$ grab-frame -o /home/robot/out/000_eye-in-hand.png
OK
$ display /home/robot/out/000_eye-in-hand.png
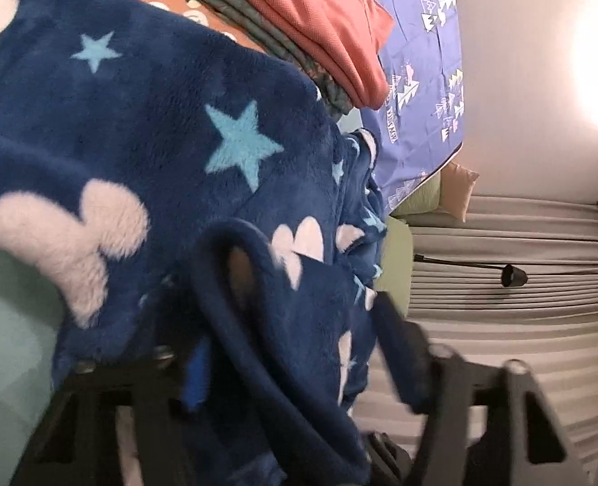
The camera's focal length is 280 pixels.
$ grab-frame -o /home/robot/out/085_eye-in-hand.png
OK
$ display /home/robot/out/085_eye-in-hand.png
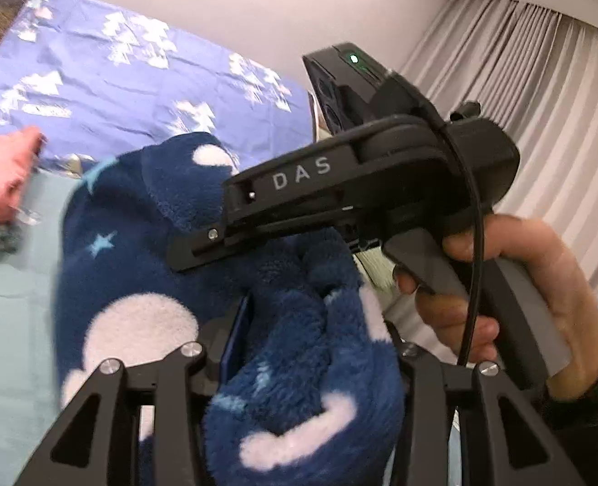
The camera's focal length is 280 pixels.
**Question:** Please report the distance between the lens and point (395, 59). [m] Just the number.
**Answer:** 1.445

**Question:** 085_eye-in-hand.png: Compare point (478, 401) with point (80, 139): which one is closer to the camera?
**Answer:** point (478, 401)

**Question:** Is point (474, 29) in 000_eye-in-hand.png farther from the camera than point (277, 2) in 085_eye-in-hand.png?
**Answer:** Nope.

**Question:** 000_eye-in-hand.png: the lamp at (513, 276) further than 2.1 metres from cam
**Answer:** Nope.

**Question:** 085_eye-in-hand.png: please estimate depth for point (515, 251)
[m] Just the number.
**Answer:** 0.087

